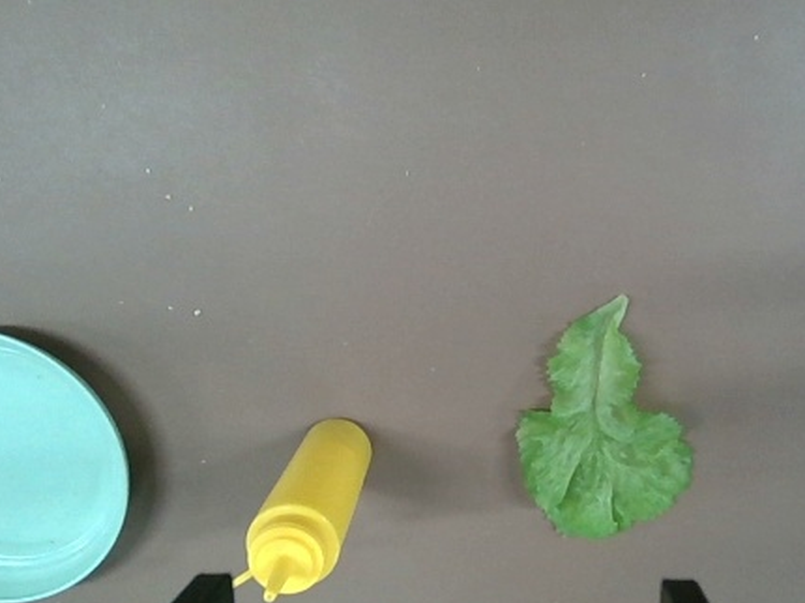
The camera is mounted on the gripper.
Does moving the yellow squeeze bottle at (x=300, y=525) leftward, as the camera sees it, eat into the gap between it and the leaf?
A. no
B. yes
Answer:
A. no
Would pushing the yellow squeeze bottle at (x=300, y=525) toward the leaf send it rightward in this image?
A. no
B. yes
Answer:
B. yes
